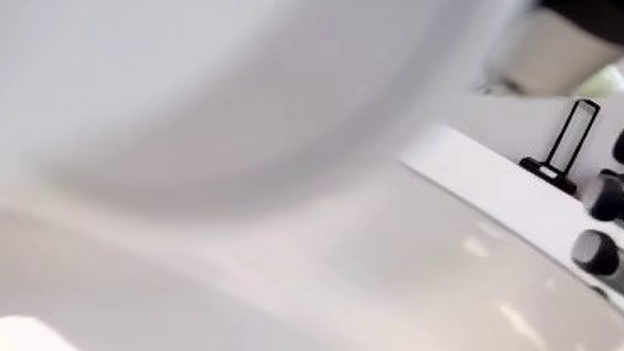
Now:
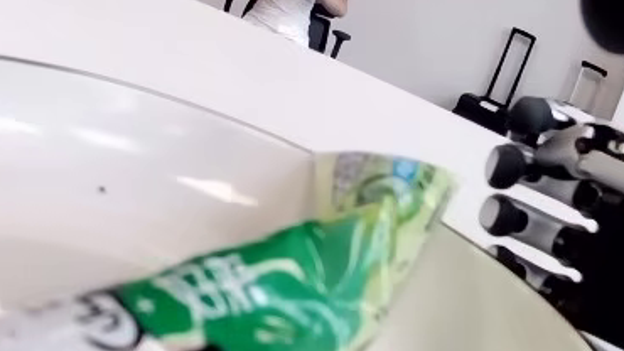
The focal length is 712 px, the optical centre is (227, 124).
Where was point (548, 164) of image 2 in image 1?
out of view
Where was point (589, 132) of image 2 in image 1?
out of view
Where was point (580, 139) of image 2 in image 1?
out of view
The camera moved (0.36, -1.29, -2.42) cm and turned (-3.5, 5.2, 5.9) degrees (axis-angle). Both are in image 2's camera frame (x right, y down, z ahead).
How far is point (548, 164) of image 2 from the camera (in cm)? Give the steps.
Match in image 1: out of view, so can't triangulate
Estimated depth ≈ 20.6 cm
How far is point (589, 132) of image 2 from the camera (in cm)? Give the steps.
Match in image 1: out of view, so can't triangulate
Estimated depth ≈ 18.7 cm
